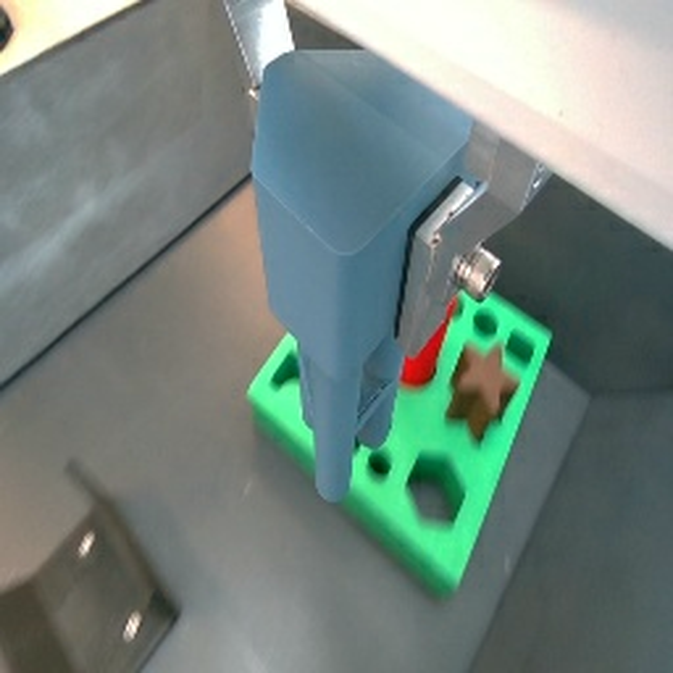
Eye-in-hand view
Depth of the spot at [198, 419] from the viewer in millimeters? approximately 444 mm
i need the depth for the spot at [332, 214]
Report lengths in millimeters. approximately 103 mm
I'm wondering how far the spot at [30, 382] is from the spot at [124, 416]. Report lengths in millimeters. approximately 120 mm
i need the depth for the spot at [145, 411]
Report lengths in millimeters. approximately 447 mm
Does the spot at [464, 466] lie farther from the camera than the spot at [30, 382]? no
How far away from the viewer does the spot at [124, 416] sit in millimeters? approximately 444 mm
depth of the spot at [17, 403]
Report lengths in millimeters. approximately 449 mm
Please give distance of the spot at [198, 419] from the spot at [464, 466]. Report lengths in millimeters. approximately 275 mm
